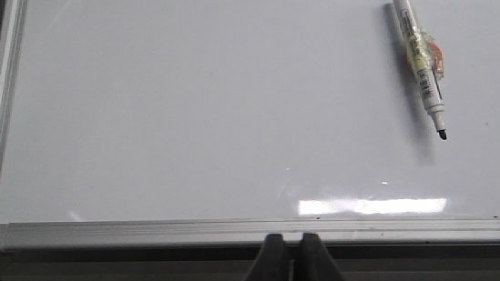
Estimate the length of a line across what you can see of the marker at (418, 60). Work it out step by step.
Actual size ≈ 1.6 cm
Endpoints: (410, 63), (430, 56)
Size in the image = √((430 − 410)² + (63 − 56)²) = 21 px
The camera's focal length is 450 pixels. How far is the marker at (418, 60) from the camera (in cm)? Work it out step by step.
Distance = focal length × actual size / size in the image = 450 × 1.6 / 21 = 34.3 cm
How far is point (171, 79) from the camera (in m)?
0.36
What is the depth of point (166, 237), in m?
0.33
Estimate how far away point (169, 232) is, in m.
0.33
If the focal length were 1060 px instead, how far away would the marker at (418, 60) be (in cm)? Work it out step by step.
Distance = focal length × actual size / size in the image = 1060 × 1.6 / 21 = 80.8 cm
